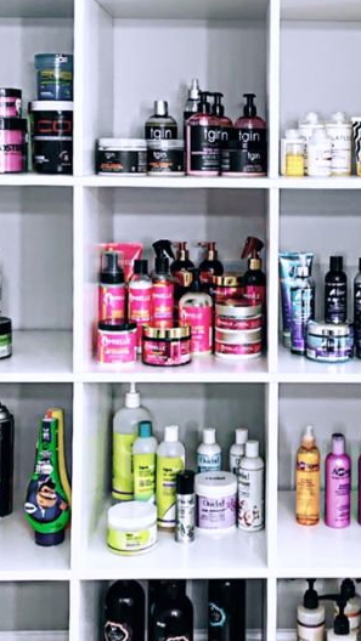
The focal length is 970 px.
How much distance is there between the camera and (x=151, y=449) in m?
2.03

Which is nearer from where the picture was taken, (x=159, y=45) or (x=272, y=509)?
(x=272, y=509)

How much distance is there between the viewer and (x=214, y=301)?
2.02m

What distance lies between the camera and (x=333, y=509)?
2001 mm

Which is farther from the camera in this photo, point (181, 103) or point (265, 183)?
point (181, 103)

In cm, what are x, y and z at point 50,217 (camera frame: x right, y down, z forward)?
(-29, -23, 220)

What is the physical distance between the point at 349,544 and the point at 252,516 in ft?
0.70

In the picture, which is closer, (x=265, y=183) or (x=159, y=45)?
(x=265, y=183)

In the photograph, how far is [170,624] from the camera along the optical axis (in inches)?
76.4

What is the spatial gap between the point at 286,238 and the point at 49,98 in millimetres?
601

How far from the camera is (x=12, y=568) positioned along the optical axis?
6.20 feet

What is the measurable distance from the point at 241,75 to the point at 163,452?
84cm

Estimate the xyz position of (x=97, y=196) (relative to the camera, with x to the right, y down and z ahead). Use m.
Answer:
(-0.17, -0.26, 2.04)

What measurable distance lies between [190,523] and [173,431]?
19cm

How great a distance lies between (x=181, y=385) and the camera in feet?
7.18

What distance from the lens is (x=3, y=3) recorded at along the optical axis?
6.58 feet

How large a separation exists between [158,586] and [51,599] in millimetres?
349

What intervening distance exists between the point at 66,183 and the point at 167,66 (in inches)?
18.9

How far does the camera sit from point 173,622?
76.4 inches

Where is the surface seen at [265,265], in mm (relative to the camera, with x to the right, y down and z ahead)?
(183, -119, 2073)

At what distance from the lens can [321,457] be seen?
2210 millimetres
